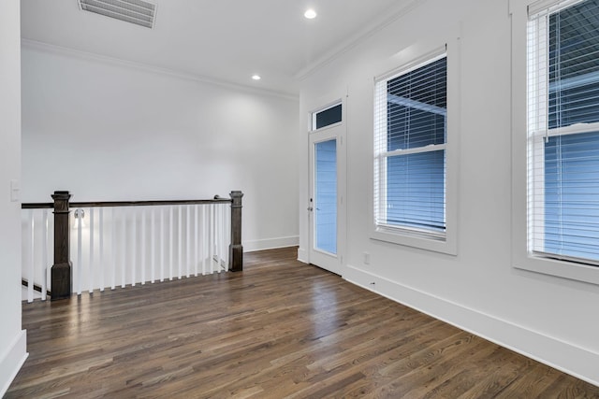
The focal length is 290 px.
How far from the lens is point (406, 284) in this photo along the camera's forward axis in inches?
121

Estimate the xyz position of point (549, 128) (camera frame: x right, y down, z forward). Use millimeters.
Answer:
(1751, -498, 2053)

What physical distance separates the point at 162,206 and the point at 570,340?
14.9 ft

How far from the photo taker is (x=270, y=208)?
6.02 m

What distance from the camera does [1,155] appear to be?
1.76m

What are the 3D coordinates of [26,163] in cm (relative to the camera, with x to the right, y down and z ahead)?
(-376, -50, 404)

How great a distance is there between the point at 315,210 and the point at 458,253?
2303 millimetres

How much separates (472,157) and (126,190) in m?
4.73

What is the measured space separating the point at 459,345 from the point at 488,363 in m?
0.24

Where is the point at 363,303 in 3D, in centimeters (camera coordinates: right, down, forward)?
(68, 109, 309)

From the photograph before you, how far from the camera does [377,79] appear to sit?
3359 mm

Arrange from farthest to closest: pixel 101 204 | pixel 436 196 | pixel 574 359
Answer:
pixel 101 204 > pixel 436 196 > pixel 574 359

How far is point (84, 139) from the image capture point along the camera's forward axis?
438 centimetres

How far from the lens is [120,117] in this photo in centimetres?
461

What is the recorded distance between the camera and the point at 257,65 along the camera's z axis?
4.66 meters

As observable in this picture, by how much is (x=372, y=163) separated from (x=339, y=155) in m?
0.65

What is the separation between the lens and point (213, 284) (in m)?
3.74

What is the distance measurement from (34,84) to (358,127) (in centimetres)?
449

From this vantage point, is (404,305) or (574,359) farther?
(404,305)

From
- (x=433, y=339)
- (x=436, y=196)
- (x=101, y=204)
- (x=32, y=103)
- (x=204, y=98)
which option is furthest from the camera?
(x=204, y=98)

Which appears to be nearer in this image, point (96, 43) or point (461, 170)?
point (461, 170)

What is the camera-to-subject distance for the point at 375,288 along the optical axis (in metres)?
3.40

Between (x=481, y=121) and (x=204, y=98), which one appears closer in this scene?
(x=481, y=121)
